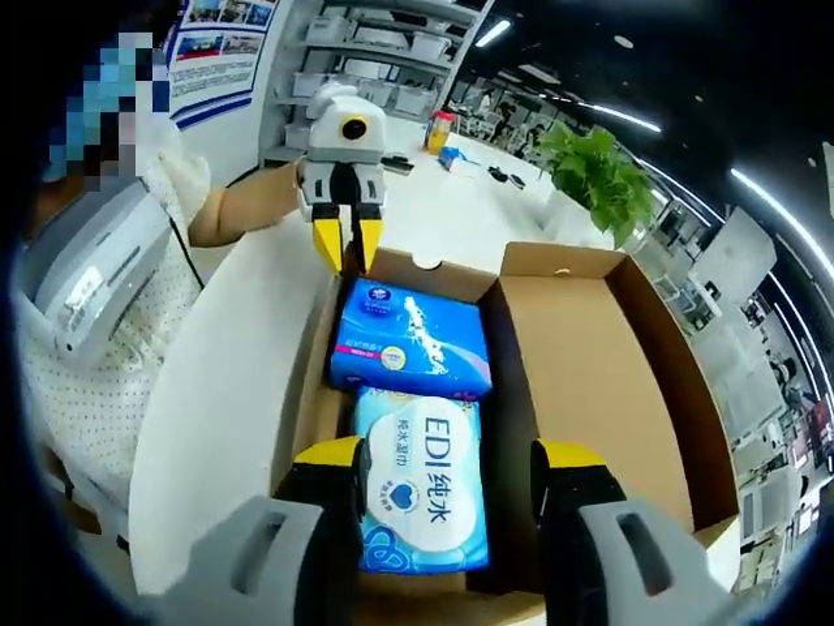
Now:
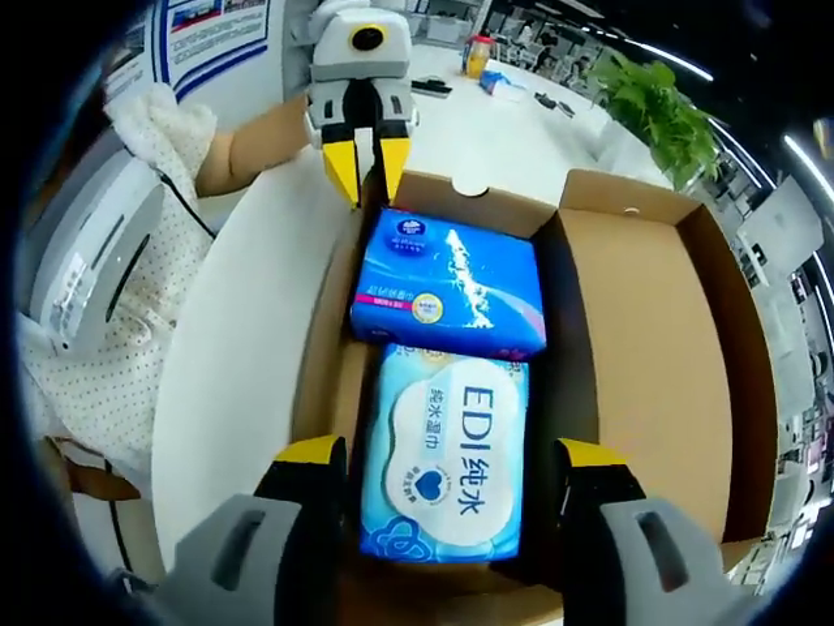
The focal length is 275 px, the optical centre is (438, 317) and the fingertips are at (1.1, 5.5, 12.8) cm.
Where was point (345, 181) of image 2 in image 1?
[332, 253]
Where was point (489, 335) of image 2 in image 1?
[444, 380]
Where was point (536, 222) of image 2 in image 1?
[480, 289]
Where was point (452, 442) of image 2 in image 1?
[418, 461]
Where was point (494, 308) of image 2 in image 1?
[448, 358]
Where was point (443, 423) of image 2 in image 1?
[410, 445]
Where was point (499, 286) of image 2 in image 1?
[451, 341]
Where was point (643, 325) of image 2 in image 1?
[574, 364]
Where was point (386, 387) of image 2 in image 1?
[361, 420]
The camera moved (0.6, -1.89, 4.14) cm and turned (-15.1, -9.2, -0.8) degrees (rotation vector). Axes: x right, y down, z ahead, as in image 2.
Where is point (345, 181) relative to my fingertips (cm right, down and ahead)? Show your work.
In image 1: (332, 253)
Lens distortion: significant, but it mostly cancels in the depth
Corrected for the turn = (332, 253) rotated by (15.1, 9.2, 0.8) degrees = (374, 174)
Shift in x = 374 - 345 = 29 px
Pixels from centre = 374 - 438 = -64 px
Depth = (focal length × move right - pixels from centre × move ahead) / shift = (275 × 0.6 - (-64) × 4.14) / 29 = (165 - (-264.96)) / 29 = 429.96 / 29 = 14.8 cm
Right of the camera ≈ -5.7 cm
Down from the camera ≈ -8.4 cm
From the fingertips = (right, down, depth) - fingertips = (-5.7, -8.4, 14.8) - (1.1, 5.5, 12.8) = (-6.8, -13.9, 2.0) cm
Would the fingertips close on that exact spot? no
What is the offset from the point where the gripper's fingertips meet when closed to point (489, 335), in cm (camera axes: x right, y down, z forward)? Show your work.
In image 1: (444, 380)
Lens distortion: small
Corrected for the turn = (444, 380) rotated by (15.1, 9.2, 0.8) degrees = (488, 307)
Shift in y = 307 - 335 = -28 px
Pixels from centre = 307 - 317 = -10 px
Depth = (focal length × move down - pixels from centre × move ahead) / shift = (275 × (-1.89) - (-10) × 4.14) / (-28) = (-519.75 - (-41.4)) / (-28) = -478.35 / (-28) = 17.1 cm
Right of the camera = (x - centre x) × depth / focal length = (489 - 438) × 17.1 / 275 = 3.2 cm
Down from the camera = (y - centre y) × depth / focal length = (335 - 317) × 17.1 / 275 = 1.1 cm
From the fingertips = (right, down, depth) - fingertips = (3.2, 1.1, 17.1) - (1.1, 5.5, 12.8) = (2.1, -4.4, 4.3) cm
Would the fingertips close on that exact spot? no
